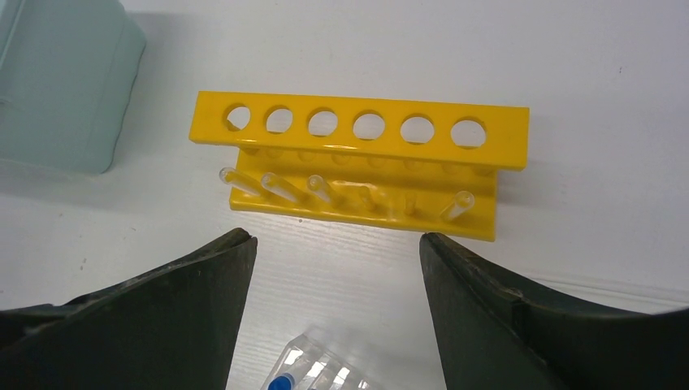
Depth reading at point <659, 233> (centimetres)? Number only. 26.8
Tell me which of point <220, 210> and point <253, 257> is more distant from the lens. point <220, 210>
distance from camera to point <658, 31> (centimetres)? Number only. 29.8
